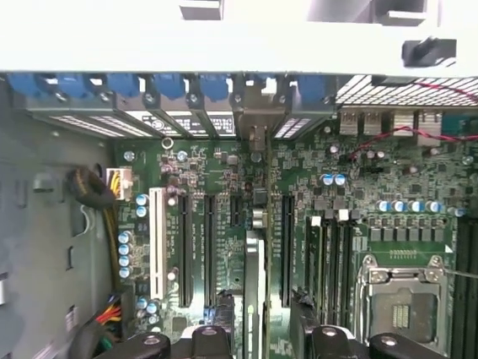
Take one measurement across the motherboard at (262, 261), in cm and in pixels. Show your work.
True span ≈ 27.2 cm
Opposite edges: (121, 275), (456, 244)
Span in the image = sqrt((456 - 121)^2 + (275 - 244)^2) = 336 px
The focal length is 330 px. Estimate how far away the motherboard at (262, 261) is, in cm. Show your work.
Distance = focal length * true span / span in the image = 330 * 27.2 / 336 = 26.7 cm
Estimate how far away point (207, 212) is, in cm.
26.3
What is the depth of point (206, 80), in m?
0.140
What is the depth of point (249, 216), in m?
0.264
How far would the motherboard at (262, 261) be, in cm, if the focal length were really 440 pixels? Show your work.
Distance = focal length * true span / span in the image = 440 * 27.2 / 336 = 35.6 cm
